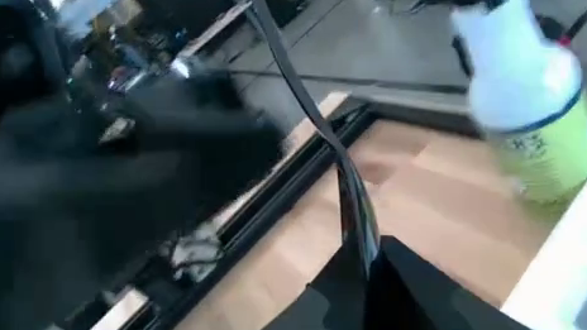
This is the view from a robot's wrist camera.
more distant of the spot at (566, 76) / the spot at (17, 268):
The spot at (566, 76)
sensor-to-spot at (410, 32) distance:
327.0 cm
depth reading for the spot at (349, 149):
57.5 cm
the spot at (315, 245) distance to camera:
47.2 cm
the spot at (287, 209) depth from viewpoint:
56.4 cm
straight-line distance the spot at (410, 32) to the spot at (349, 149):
301.6 cm
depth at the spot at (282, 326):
6.0 cm
